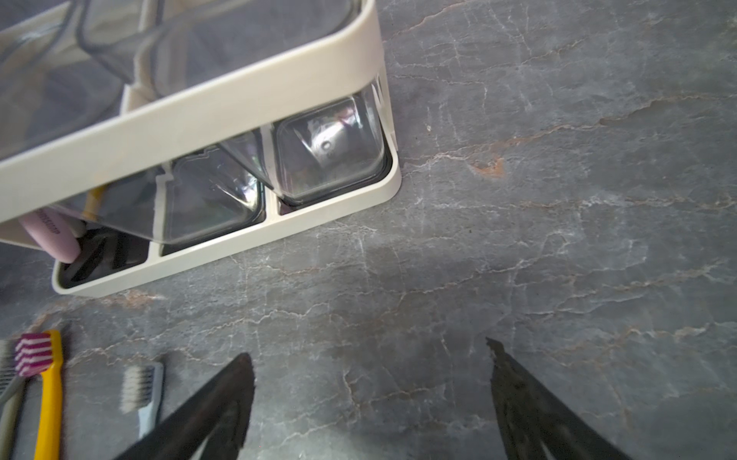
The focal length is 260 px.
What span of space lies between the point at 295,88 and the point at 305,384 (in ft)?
0.43

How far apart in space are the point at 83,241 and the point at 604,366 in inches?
12.05

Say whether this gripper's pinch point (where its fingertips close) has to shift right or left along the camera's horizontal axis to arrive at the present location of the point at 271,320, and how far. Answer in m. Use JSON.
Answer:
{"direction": "left", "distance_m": 0.058}

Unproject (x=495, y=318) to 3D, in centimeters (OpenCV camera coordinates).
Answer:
(6.3, 4.4, 13.0)

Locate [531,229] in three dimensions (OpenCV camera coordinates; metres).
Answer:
(0.088, 0.003, 0.141)

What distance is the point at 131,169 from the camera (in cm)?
9.0

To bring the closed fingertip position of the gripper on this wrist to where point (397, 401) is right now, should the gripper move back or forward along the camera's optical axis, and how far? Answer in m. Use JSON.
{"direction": "forward", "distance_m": 0.030}

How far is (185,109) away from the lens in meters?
0.08

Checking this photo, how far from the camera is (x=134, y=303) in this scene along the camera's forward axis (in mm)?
170

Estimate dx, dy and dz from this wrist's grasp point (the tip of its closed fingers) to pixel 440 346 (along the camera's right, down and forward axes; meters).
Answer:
(0.035, 0.007, 0.035)

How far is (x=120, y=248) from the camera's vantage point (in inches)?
6.60

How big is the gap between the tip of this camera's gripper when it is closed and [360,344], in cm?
4.3

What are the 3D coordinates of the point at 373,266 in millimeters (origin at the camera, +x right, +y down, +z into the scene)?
(2, 23, 149)

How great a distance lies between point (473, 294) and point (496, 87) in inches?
5.12

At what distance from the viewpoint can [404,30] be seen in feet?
0.68

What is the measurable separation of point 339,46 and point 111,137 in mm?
75

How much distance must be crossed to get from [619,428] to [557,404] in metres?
0.07

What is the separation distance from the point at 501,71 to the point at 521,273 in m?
0.13

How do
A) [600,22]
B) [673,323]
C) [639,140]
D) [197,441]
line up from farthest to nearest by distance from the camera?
[600,22] > [639,140] > [673,323] > [197,441]

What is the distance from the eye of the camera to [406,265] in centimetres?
14.6

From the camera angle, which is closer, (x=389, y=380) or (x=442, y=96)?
(x=389, y=380)

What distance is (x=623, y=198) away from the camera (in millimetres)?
137

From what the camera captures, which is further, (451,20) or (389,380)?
(451,20)

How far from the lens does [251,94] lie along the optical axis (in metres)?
0.08

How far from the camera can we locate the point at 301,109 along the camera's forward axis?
89 millimetres

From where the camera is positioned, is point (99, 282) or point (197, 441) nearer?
point (197, 441)

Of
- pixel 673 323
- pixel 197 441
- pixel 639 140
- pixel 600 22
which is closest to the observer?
pixel 197 441
